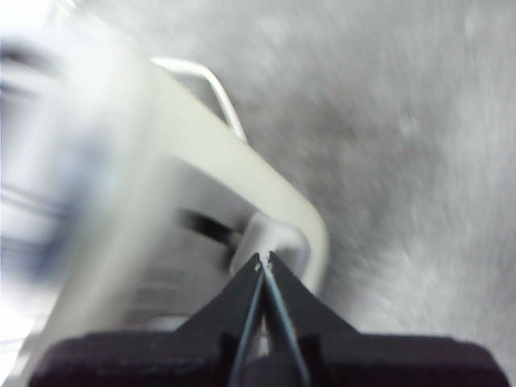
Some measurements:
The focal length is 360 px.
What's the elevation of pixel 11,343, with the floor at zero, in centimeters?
17.8
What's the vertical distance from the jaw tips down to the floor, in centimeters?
12.7
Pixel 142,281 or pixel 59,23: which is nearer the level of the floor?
pixel 142,281
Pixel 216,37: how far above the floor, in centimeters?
0.0
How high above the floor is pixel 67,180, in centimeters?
18.4
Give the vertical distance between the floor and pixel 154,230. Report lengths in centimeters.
15.7
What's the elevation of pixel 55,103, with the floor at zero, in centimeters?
19.3
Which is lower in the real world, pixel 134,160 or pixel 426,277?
pixel 426,277
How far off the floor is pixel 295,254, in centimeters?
8.6
